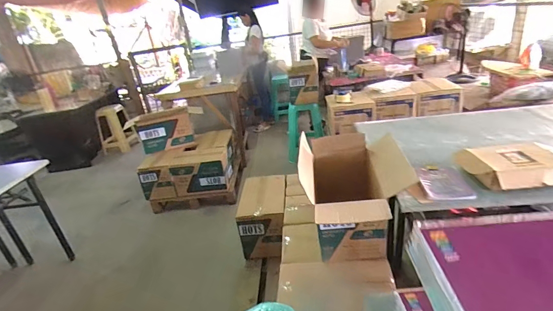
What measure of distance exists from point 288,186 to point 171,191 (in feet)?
4.01

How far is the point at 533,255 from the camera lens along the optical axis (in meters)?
0.44

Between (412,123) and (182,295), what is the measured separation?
71.63 inches

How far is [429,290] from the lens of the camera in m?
0.41

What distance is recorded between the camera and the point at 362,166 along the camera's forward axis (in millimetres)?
1626

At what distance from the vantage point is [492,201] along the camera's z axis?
3.476 ft

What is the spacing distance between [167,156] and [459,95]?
97.49 inches

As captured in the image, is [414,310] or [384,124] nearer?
[414,310]

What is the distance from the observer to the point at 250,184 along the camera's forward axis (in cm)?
202.7

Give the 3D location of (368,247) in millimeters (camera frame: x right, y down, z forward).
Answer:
(360, 363, 1237)

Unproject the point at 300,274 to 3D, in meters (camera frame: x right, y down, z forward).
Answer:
(0.098, 0.491, 1.301)

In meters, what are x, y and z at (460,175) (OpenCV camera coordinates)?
(0.713, 0.077, 1.227)

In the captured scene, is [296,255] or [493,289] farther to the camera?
[296,255]

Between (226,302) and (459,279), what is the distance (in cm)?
182.6

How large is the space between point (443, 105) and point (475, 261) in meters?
2.39

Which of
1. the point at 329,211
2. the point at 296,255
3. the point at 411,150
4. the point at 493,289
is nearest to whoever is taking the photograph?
the point at 493,289

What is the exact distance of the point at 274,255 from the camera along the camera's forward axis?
1786 mm

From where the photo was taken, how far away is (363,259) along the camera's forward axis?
124.0 cm

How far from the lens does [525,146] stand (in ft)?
4.15

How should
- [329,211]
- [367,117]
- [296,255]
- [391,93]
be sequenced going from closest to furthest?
[329,211] < [296,255] < [367,117] < [391,93]

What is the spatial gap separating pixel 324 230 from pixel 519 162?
29.48 inches

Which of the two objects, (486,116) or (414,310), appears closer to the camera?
(414,310)

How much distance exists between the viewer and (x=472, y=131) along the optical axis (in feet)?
5.74
